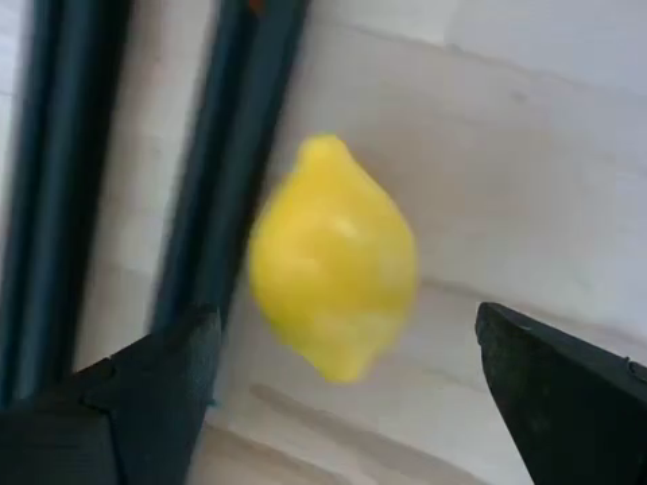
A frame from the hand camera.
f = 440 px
Q1. I want to know how far the black frame rail located at (64, 202) is from the camera. Answer in a sentence.
A1. In camera coordinates, the black frame rail located at (64, 202) has a depth of 13 centimetres.

Q2. Estimate the camera's range to the yellow lemon. Answer in a sentence.
A2. The z-distance from the camera to the yellow lemon is 10 centimetres.

